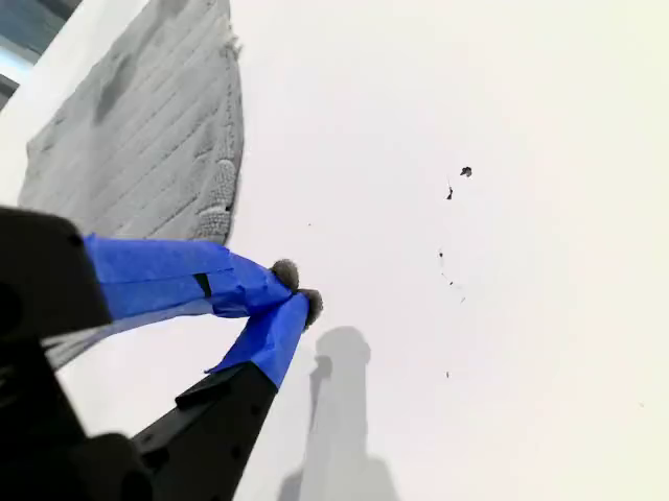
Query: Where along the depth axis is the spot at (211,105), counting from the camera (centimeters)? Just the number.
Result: 28.3
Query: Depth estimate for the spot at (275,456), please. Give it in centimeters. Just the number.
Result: 16.1
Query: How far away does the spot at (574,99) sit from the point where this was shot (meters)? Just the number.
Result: 0.137
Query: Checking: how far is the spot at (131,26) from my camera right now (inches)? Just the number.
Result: 18.0
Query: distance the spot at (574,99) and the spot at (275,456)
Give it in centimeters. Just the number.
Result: 14.7
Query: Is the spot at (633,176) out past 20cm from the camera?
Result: No.
